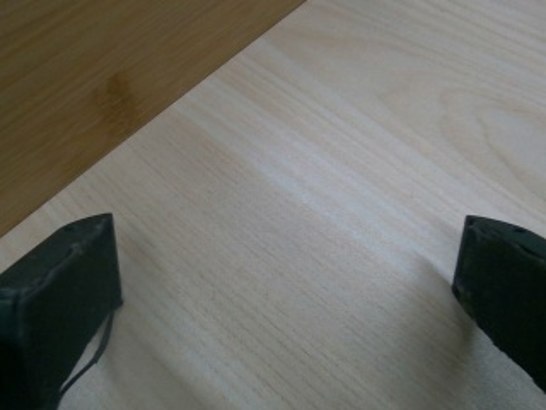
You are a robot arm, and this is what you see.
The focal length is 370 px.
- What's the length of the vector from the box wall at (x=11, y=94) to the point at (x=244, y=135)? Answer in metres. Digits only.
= 0.065
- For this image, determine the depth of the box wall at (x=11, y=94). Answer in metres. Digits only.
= 0.080
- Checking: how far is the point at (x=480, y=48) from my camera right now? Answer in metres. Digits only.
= 0.147
